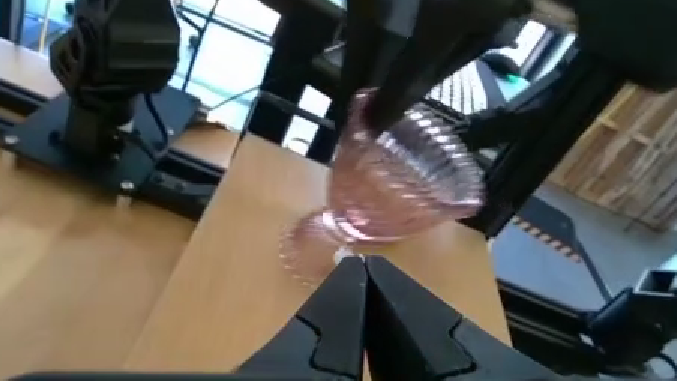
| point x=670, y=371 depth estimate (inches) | 22 |
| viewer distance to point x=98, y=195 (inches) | 17 |
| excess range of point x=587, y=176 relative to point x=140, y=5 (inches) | 118 |
